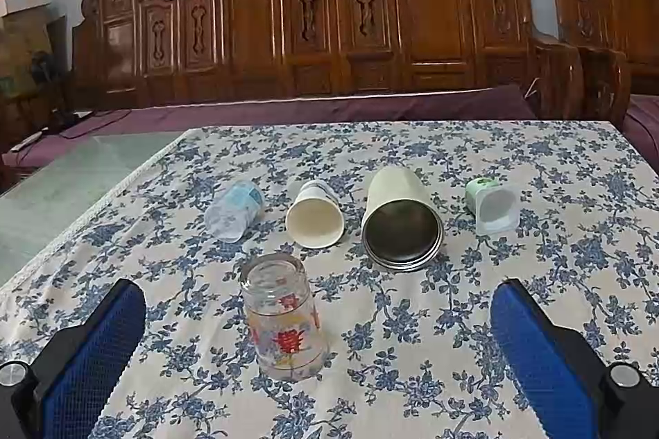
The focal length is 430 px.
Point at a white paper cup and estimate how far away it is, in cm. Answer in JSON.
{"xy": [314, 219], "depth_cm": 52.7}
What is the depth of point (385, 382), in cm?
33.4
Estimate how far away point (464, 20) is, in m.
1.38
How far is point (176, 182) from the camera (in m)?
0.77
